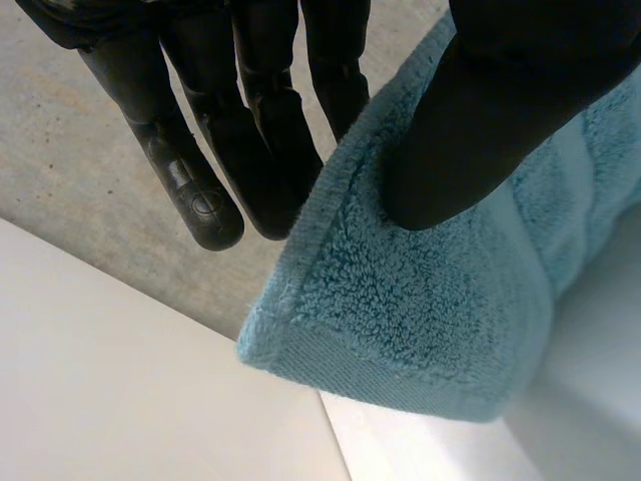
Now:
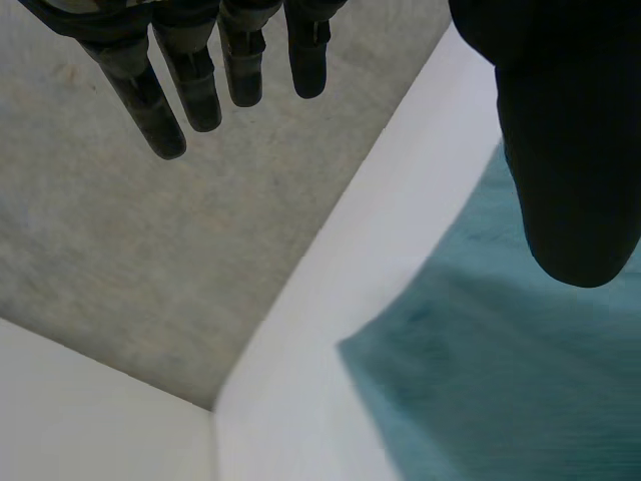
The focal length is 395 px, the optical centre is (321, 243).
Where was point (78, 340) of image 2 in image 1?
[212, 321]
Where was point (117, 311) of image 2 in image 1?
[241, 298]
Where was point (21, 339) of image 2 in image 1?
[178, 319]
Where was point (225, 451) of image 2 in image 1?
[335, 409]
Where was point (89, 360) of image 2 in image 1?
[222, 337]
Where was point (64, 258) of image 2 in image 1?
[202, 256]
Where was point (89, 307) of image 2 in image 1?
[220, 295]
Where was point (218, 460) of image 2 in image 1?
[329, 416]
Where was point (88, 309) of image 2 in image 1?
[220, 297]
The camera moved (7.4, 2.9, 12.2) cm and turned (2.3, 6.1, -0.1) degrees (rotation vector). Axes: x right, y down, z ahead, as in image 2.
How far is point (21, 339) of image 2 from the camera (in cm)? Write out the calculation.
Same point in image 1: (178, 319)
Lens distortion: small
Corrected for the turn = (178, 319) rotated by (-2.3, -6.1, 0.1) degrees = (127, 339)
Parallax in x = 127 - 21 = 106 px
Pixels from centre = 127 - 321 = -194 px
Depth = (focal length * move right - pixels from centre * move ahead) / parallax = (395 * 7.4 - (-194) * 12.2) / 106 = (2923 - (-2366.8)) / 106 = 5289.8 / 106 = 49.9 cm
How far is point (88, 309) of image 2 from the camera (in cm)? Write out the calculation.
Same point in image 1: (220, 297)
Lens distortion: small
Corrected for the turn = (220, 297) rotated by (-2.3, -6.1, 0.1) degrees = (173, 315)
Parallax in x = 173 - 88 = 85 px
Pixels from centre = 173 - 321 = -148 px
Depth = (focal length * move right - pixels from centre * move ahead) / parallax = (395 * 7.4 - (-148) * 12.2) / 85 = (2923 - (-1805.6)) / 85 = 4728.6 / 85 = 55.6 cm
